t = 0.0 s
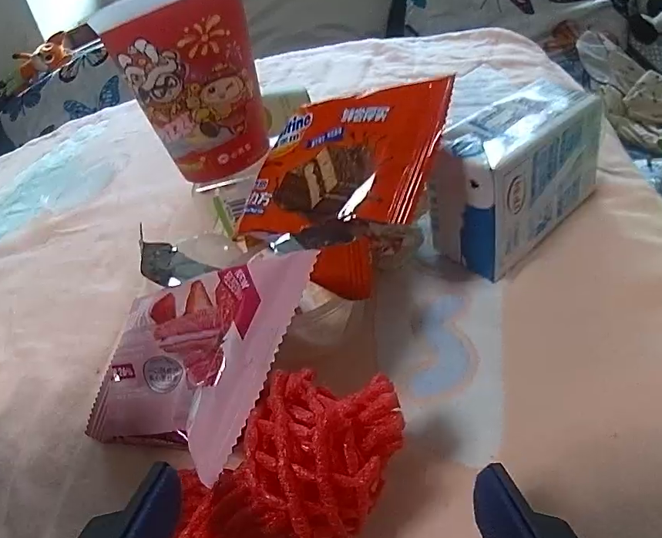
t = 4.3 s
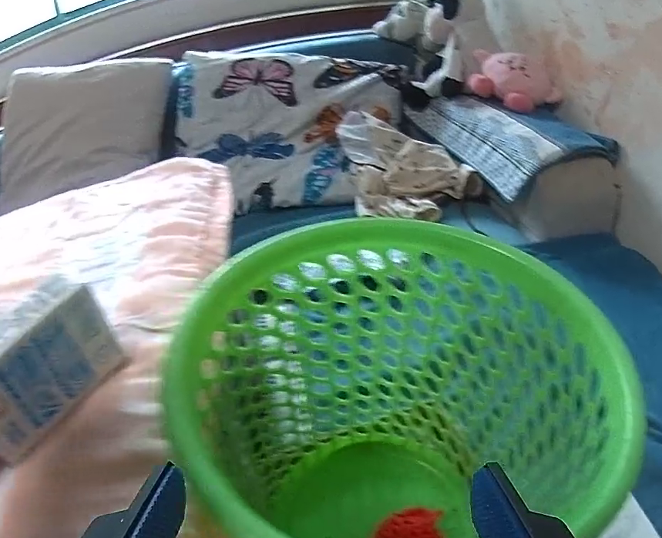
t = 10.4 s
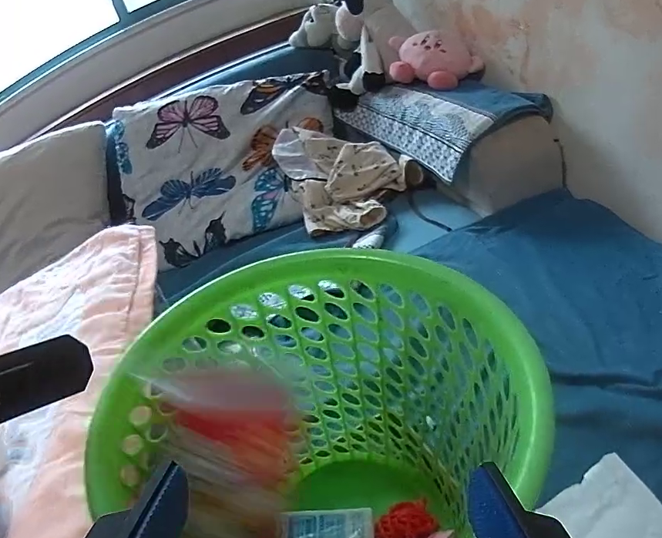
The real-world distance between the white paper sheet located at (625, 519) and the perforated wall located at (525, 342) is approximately 31 cm.
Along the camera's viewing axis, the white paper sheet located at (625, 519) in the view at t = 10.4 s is 37 cm out.
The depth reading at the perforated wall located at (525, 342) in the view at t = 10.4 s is 25 cm.
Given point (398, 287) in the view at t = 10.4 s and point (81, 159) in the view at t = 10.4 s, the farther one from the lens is point (81, 159) in the view at t = 10.4 s.
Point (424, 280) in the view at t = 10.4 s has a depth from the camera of 32 cm.
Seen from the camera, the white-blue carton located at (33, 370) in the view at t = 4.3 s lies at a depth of 23 cm.
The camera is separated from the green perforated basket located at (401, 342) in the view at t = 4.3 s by 39 cm.
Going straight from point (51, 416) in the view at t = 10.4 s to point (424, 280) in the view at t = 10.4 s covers 31 cm.
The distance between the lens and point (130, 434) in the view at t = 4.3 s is 23 cm.
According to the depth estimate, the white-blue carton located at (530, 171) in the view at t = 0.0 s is 19 cm from the camera.
